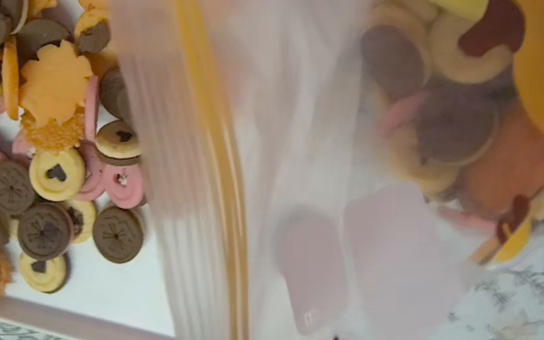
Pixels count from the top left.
Depth reading at the spot at pixel (52, 179) (m)?
0.237
Which is the more faraway one, the spot at pixel (461, 36) or the spot at pixel (35, 10)?
spot at pixel (35, 10)
What's the distance to the spot at pixel (125, 173) from the camera position (m)?
0.235
